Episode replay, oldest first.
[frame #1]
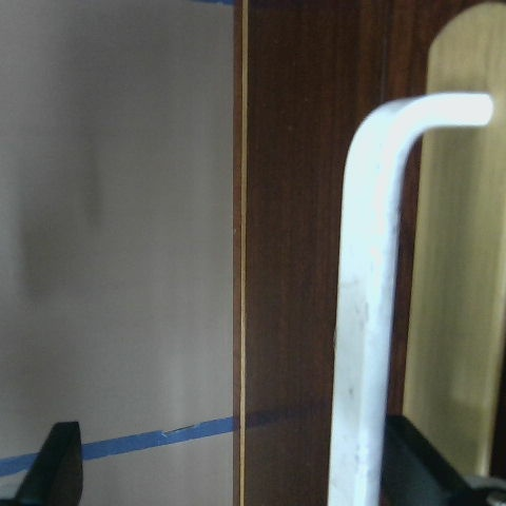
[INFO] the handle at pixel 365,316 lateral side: right
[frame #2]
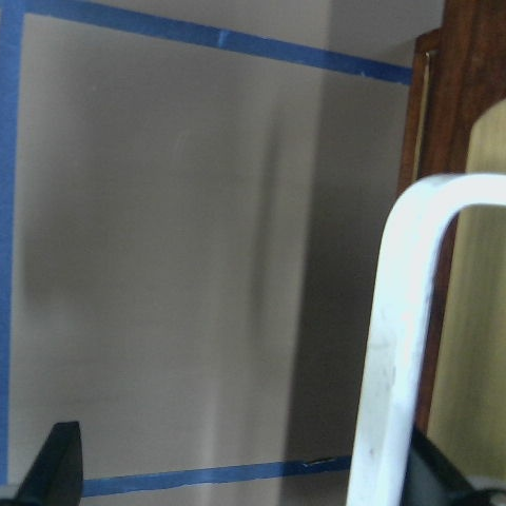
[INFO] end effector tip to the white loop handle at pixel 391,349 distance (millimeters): 61
